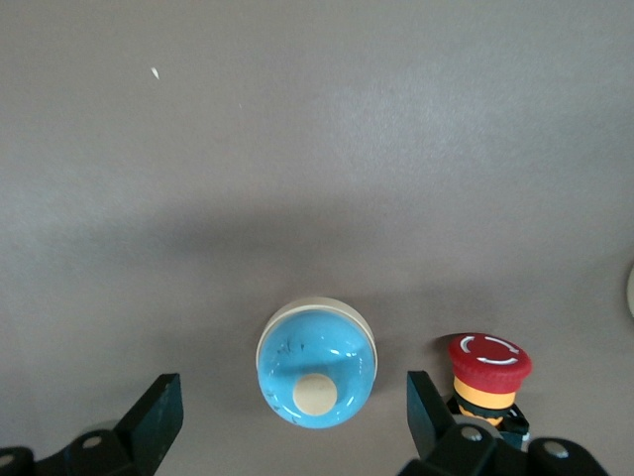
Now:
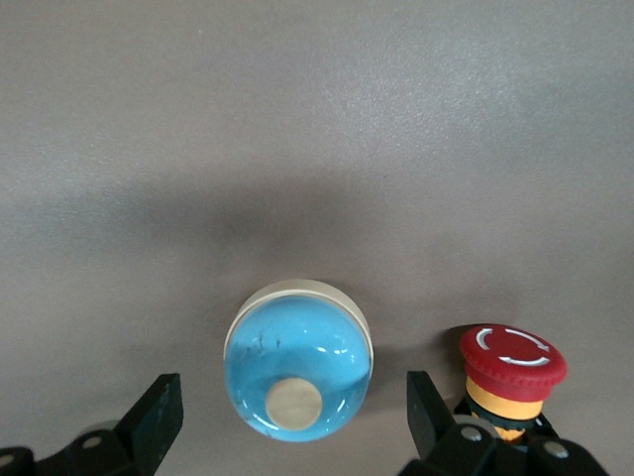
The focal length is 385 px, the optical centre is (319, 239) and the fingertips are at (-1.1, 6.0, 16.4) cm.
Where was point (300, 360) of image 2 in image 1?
[320, 361]
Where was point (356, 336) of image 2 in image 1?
[363, 342]
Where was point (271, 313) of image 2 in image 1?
[296, 324]
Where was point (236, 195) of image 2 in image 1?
[255, 226]
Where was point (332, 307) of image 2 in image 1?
[343, 319]
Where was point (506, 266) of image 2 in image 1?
[485, 285]
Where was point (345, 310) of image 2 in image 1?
[354, 322]
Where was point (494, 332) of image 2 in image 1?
[475, 339]
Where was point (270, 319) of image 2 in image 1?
[295, 328]
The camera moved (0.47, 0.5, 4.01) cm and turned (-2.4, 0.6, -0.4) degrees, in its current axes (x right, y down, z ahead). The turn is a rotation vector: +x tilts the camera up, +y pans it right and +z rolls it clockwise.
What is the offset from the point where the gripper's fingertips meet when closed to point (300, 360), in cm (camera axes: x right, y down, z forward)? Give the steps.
Match in image 1: (320, 361)
Lens distortion: small
Without the rotation = (320, 361) rotated by (2.4, -0.6, 0.4) degrees = (315, 343)
Parallax in y = 343 − 360 = -17 px
Pixels from centre = 343 − 239 = 104 px
Depth = (focal length × move down − pixels from centre × move ahead) / parallax = (385 × 0.5 − 104 × 4.01) / (-17) = (192.5 − 417.04) / (-17) = -224.54 / (-17) = 13.2 cm
Right of the camera = (x − centre x) × depth / focal length = (300 − 319) × 13.2 / 385 = -0.7 cm
Down from the camera = (y − centre y) × depth / focal length = (360 − 239) × 13.2 / 385 = 4.1 cm
Offset = (right, down, depth) − fingertips = (-0.7, 4.1, 13.2) − (-1.1, 6.0, 16.4) = (0.4, -1.9, -3.2) cm
If I closed now, would that point be between the fingertips? no
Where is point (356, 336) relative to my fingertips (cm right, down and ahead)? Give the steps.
Match in image 1: (363, 342)
Lens distortion: small
Without the rotation = (363, 342) rotated by (2.4, -0.6, 0.4) degrees = (358, 325)
Parallax in y = 325 − 336 = -11 px
Pixels from centre = 325 − 239 = 86 px
Depth = (focal length × move down − pixels from centre × move ahead) / parallax = (385 × 0.5 − 86 × 4.01) / (-11) = (192.5 − 344.86) / (-11) = -152.36 / (-11) = 13.9 cm
Right of the camera = (x − centre x) × depth / focal length = (356 − 319) × 13.9 / 385 = 1.3 cm
Down from the camera = (y − centre y) × depth / focal length = (336 − 239) × 13.9 / 385 = 3.5 cm
Offset = (right, down, depth) − fingertips = (1.3, 3.5, 13.9) − (-1.1, 6.0, 16.4) = (2.4, -2.5, -2.5) cm
If I closed now, would that point be between the fingertips? no
